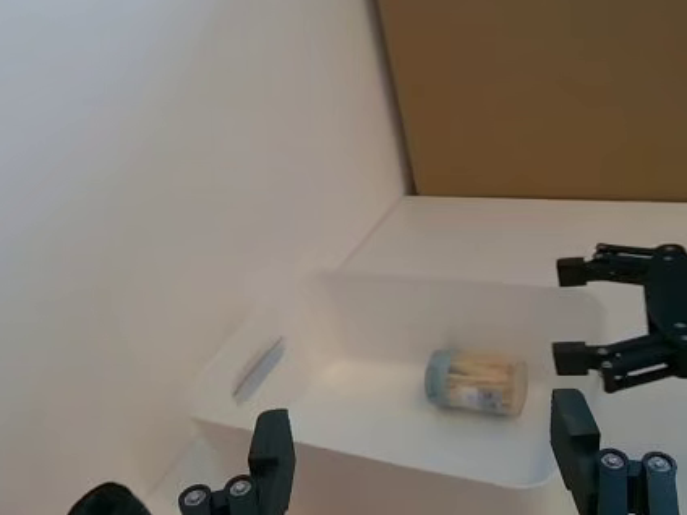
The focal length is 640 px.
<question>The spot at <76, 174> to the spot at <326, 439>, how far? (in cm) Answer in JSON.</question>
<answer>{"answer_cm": 31.0}</answer>
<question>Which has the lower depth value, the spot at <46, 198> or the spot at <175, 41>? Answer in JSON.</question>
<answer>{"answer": "spot at <46, 198>"}</answer>
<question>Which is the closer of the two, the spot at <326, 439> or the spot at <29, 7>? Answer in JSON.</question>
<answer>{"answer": "spot at <29, 7>"}</answer>
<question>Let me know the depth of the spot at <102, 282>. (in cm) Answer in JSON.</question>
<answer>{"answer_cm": 53.2}</answer>
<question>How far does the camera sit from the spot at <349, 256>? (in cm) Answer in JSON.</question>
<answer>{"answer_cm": 85.3}</answer>
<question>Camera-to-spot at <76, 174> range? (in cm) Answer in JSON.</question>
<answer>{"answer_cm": 50.2}</answer>
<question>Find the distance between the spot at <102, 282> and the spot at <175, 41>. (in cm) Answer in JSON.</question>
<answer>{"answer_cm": 21.9}</answer>
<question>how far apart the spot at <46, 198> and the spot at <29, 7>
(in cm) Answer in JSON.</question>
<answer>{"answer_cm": 13.6}</answer>
